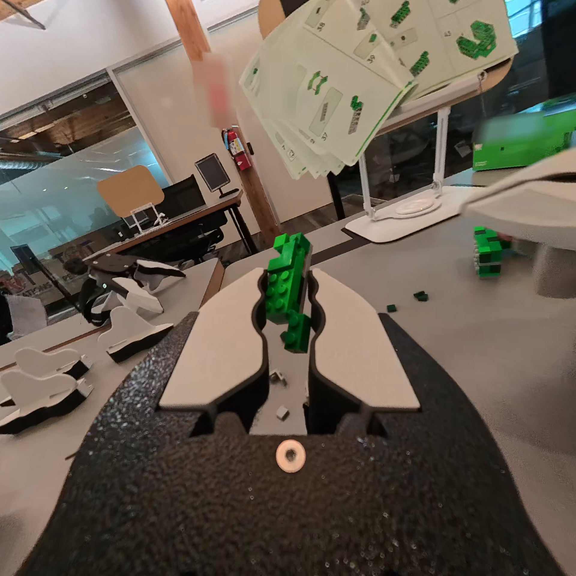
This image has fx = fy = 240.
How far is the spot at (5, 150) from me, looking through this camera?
Roughly 305.3 cm.
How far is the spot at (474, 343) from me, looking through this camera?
Roughly 18.4 cm.
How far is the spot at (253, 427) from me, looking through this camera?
Roughly 18.9 cm.
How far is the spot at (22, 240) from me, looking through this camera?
Roughly 351.6 cm.
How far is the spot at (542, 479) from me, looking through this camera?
Roughly 11.3 cm.
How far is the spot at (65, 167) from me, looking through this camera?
Roughly 320.4 cm.
